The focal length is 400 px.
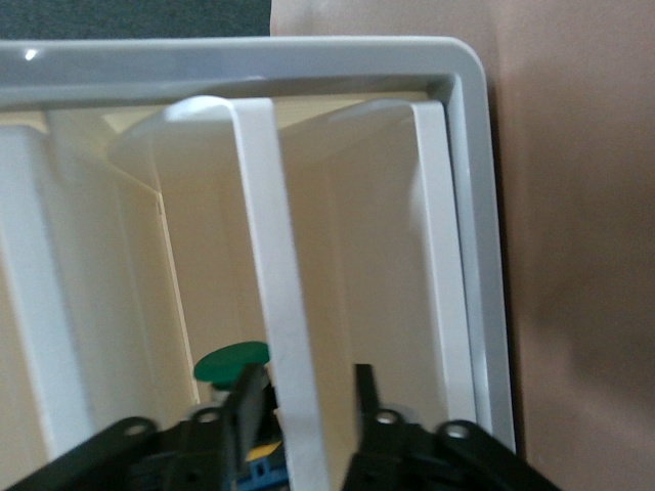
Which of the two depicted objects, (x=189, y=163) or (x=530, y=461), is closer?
(x=530, y=461)

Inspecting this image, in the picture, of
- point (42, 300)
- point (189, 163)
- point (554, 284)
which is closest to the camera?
point (42, 300)

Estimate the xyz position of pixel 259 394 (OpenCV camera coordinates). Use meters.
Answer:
(-0.028, 0.057, 0.157)

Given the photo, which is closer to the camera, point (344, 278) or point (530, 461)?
point (530, 461)

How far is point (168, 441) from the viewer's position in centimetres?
11.3

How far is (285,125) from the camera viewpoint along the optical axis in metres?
0.160

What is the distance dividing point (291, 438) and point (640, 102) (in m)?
0.134

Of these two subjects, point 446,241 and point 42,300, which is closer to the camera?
point 42,300

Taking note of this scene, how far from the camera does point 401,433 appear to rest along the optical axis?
111mm

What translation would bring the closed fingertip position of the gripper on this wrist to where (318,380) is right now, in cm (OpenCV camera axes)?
(0.2, 2.4, 9.9)

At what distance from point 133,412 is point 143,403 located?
0.064ft

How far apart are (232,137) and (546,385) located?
149mm

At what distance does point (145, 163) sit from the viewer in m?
0.197

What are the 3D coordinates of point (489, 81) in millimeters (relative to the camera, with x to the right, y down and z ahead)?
(60, -64, 150)

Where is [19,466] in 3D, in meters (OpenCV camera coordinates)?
(-0.134, 0.093, 0.170)

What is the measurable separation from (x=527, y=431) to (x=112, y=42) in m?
0.195

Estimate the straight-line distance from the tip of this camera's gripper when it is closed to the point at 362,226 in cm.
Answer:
8.8

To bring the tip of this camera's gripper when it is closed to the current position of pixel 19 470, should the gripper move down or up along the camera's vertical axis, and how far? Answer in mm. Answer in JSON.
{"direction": "down", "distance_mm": 33}

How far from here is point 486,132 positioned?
0.145 meters

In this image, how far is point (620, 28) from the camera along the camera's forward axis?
0.103 m

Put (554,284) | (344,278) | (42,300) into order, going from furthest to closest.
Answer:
(344,278)
(554,284)
(42,300)

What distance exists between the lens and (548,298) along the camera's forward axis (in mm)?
138

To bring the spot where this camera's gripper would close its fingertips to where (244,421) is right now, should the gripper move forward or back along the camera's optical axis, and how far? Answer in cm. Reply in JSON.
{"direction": "back", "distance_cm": 2.6}

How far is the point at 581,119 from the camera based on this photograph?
0.116 metres

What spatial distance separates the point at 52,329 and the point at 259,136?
0.265 ft

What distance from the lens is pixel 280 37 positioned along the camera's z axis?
0.393ft

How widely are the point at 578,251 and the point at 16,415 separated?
0.723ft
